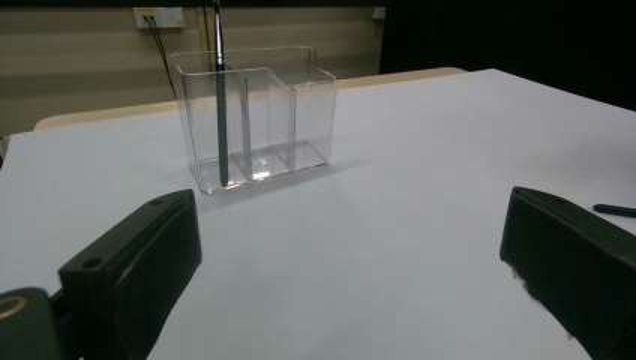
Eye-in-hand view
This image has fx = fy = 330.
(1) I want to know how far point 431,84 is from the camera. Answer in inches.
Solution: 22.5 in
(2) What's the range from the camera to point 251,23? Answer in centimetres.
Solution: 144.1 cm
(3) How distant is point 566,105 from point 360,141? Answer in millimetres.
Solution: 381 mm
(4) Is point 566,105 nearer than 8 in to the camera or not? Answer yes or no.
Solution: No
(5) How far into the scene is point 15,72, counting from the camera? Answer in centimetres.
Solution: 109.9 cm
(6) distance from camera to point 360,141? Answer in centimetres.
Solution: 37.4 cm
